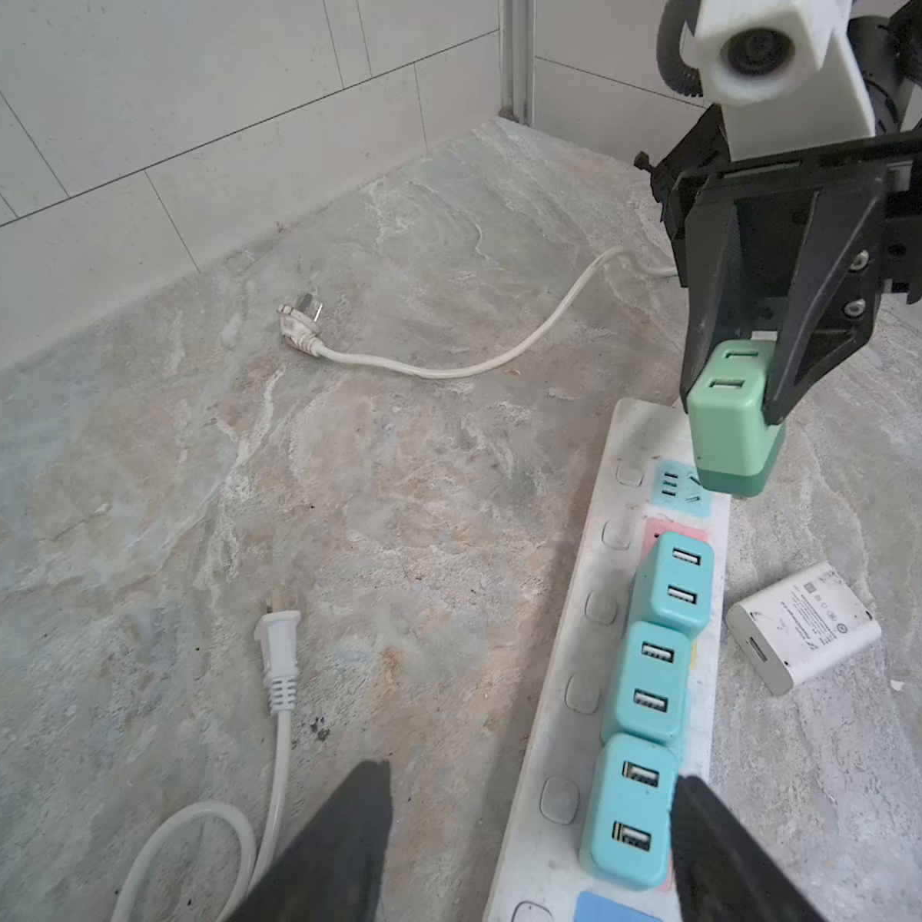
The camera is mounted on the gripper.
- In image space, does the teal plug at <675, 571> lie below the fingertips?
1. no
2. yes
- 1
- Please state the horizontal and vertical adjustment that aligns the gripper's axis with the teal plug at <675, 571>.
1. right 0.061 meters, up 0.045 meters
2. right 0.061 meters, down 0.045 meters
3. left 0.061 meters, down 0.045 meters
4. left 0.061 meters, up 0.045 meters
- 2
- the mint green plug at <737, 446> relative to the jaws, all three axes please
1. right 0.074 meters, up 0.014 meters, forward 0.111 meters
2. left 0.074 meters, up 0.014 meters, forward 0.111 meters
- 1
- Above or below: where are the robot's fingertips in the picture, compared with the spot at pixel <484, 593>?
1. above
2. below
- 2
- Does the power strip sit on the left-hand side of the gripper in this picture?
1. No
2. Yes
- 1
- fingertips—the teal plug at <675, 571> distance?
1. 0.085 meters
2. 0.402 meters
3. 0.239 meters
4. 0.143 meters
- 4
